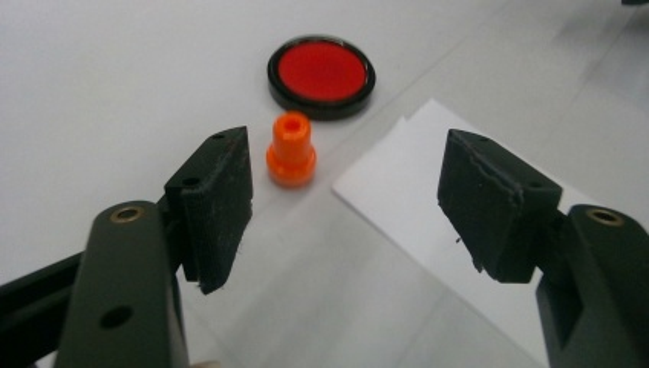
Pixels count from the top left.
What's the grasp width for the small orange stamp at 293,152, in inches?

I'd estimate 0.9 in.

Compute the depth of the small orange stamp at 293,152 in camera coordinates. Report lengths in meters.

It's about 0.156 m away.

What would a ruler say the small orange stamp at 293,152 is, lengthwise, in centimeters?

Roughly 3.8 cm at its longest.

